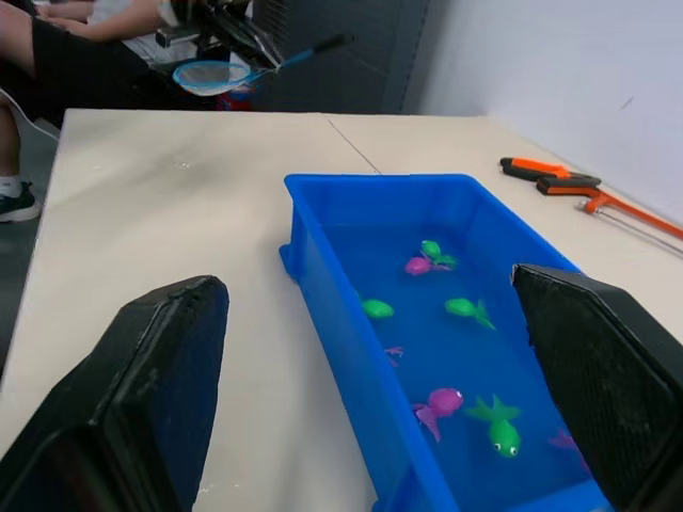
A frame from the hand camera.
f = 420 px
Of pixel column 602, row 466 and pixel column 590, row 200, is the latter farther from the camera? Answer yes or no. Yes.
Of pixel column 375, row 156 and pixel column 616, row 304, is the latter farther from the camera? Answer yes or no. No.
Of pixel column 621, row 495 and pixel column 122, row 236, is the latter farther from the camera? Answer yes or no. Yes.
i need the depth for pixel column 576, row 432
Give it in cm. Approximately 7.4 cm.
